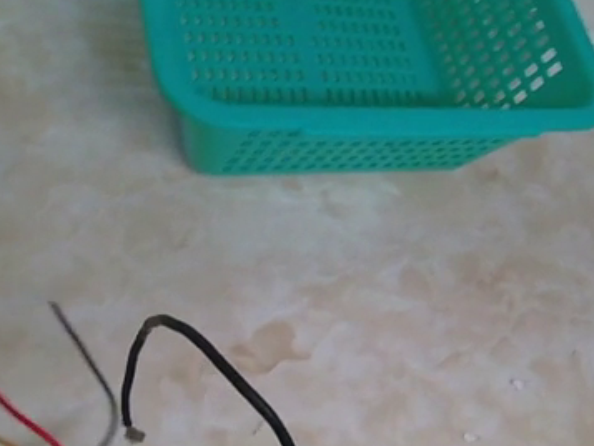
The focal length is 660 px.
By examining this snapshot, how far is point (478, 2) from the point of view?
0.465 m

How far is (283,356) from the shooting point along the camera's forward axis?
36.0cm

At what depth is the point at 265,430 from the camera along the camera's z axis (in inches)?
13.27

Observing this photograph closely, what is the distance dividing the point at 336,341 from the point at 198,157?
13.1 centimetres

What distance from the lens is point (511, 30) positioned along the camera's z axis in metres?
0.441

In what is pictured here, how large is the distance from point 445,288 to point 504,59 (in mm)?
158

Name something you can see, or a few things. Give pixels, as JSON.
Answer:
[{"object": "black wire", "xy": [227, 373]}]

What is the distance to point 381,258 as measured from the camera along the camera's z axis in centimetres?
41.2

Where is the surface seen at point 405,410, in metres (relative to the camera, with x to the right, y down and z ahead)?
(0.062, 0.107, 0.367)

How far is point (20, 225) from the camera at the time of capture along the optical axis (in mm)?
349

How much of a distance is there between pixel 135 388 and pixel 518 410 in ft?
0.745

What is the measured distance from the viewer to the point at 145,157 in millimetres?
393

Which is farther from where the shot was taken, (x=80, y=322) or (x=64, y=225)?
(x=64, y=225)

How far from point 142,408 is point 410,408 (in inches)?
5.94

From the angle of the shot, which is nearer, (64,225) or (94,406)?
(94,406)

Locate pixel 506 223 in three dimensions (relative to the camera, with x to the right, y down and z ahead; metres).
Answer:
(0.144, 0.001, 0.458)

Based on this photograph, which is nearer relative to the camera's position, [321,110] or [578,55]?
[321,110]

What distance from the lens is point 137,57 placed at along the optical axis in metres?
0.427
